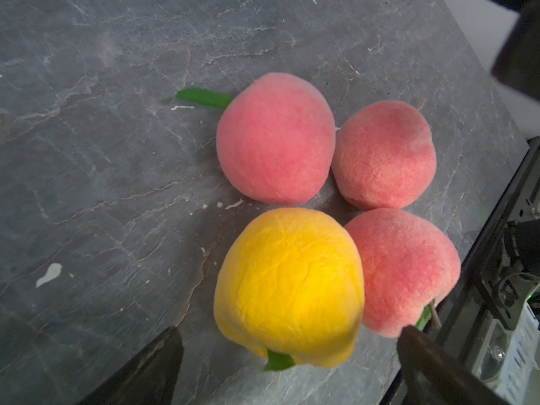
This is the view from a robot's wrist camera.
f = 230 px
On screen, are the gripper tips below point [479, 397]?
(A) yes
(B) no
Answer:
(B) no
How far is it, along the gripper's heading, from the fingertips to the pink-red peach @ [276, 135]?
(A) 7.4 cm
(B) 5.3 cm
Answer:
(B) 5.3 cm
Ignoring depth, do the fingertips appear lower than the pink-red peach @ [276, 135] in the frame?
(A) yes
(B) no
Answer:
(A) yes
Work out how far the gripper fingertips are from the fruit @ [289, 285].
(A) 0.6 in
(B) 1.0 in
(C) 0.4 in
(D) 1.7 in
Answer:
(B) 1.0 in
